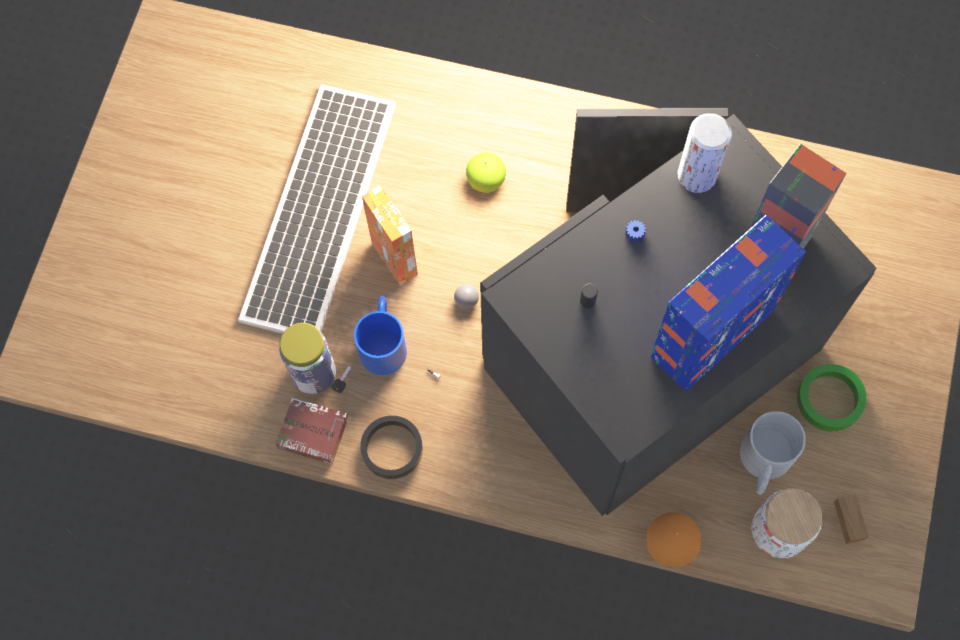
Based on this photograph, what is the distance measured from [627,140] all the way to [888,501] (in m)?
0.668

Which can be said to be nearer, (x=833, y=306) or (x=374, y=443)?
(x=833, y=306)

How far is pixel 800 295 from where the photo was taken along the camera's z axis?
1.817 meters

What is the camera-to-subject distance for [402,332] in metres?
2.058

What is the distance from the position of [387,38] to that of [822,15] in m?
1.028

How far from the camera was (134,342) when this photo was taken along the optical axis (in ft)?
7.053

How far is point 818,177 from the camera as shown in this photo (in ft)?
5.446

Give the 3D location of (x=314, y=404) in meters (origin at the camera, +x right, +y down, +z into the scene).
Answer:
(-0.252, 0.129, 2.084)

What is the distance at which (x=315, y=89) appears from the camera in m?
2.300

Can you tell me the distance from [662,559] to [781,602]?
0.894 meters

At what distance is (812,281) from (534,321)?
375 mm

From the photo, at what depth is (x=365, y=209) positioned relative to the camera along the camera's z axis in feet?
6.787

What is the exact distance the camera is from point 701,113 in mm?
1911

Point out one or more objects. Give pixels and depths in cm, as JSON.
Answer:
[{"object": "box", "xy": [725, 302], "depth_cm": 159.8}, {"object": "jar", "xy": [307, 358], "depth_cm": 198.5}]

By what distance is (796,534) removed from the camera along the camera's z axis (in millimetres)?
1925

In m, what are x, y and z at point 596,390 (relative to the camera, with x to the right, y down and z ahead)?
(0.151, 0.091, 1.775)

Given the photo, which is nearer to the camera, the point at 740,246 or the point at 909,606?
the point at 740,246
